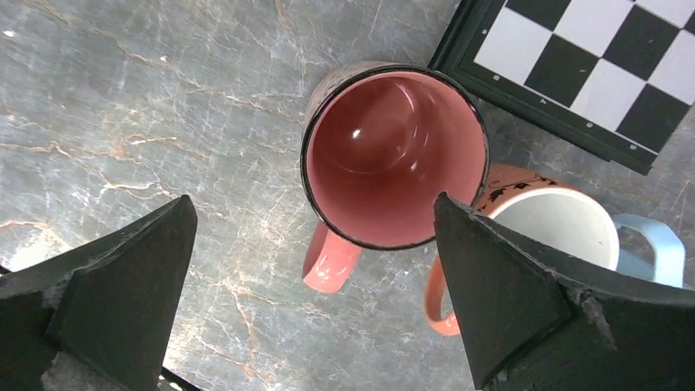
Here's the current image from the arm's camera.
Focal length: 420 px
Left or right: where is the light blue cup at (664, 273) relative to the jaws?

Right for the light blue cup at (664, 273).

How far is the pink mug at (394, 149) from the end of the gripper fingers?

Approximately 16.7cm.

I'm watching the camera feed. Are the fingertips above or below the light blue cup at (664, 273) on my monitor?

The fingertips appear above the light blue cup at (664, 273) in the image.

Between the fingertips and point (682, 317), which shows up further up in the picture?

The fingertips are further up in the picture.

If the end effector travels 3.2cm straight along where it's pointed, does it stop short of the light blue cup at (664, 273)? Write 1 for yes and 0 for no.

0

